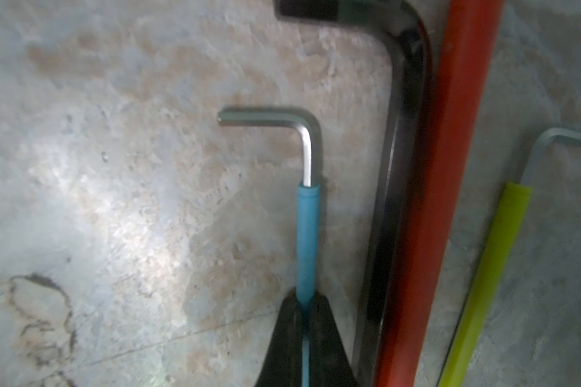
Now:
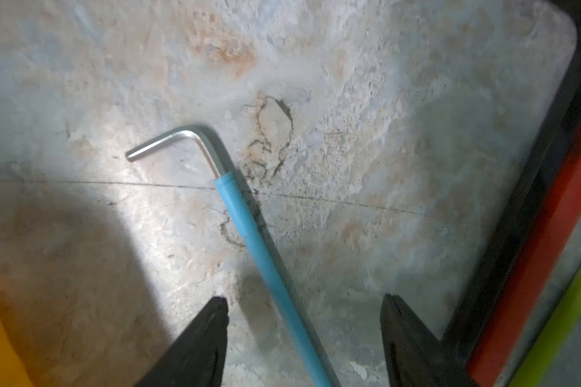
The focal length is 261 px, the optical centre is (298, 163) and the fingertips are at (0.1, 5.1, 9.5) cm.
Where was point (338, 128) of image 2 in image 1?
[125, 273]
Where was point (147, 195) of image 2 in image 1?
out of view
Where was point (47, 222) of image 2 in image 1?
out of view
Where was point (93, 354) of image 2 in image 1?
out of view
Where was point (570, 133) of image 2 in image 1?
[405, 183]
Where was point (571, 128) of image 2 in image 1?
[404, 179]
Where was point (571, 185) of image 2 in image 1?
[423, 236]
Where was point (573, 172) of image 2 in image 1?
[422, 221]
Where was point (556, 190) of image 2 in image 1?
[411, 242]
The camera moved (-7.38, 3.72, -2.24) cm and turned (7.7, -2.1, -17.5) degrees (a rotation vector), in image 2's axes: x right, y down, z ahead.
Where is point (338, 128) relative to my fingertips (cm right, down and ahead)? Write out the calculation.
Same point in image 1: (125, 273)
Lens distortion: small
Without the rotation = (125, 273) rotated by (-7.7, 2.1, 17.5) degrees = (99, 254)
Parallax in x = 99 − 338 = -239 px
Pixels from centre = 99 − 298 = -199 px
Depth = (focal length × move right − pixels from centre × move ahead) ÷ parallax = (261 × (-7.38) − (-199) × (-2.24)) ÷ (-239) = (-1926.18 − 445.76) ÷ (-239) = -2371.94 ÷ (-239) = 9.9 cm
Right of the camera = (x − centre x) × depth ÷ focal length = (338 − 298) × 9.9 ÷ 261 = 1.5 cm
Down from the camera = (y − centre y) × depth ÷ focal length = (128 − 163) × 9.9 ÷ 261 = -1.3 cm
Offset = (right, down, depth) − fingertips = (1.5, -1.3, 9.9) − (0.1, 5.1, 9.5) = (1.4, -6.4, 0.4) cm
Between the fingers? no
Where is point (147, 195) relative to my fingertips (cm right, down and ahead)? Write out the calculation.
Same point in image 1: out of view, so can't triangulate
Estimated depth ≈ 9.7 cm
Right of the camera = (x − centre x) × depth ÷ focal length = (147 − 298) × 9.7 ÷ 261 = -5.6 cm
Down from the camera = (y − centre y) × depth ÷ focal length = (195 − 163) × 9.7 ÷ 261 = 1.2 cm
Offset = (right, down, depth) − fingertips = (-5.6, 1.2, 9.7) − (0.1, 5.1, 9.5) = (-5.7, -3.9, 0.2) cm
Between the fingers? no
